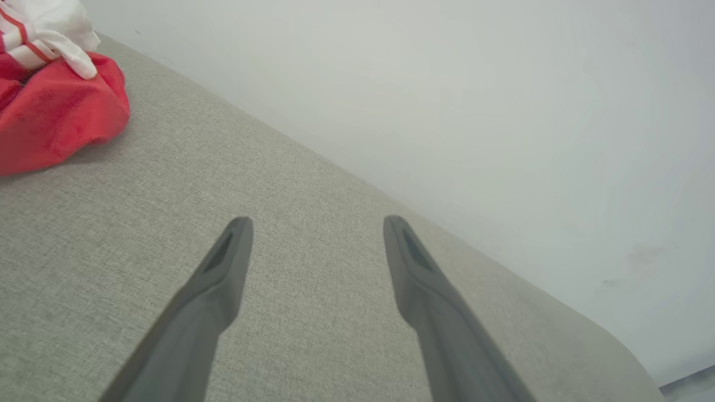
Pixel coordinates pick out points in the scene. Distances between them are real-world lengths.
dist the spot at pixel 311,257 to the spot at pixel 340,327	2.6 in
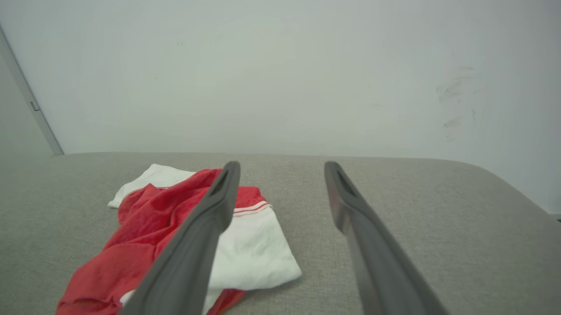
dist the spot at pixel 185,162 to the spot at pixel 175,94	12.4 in
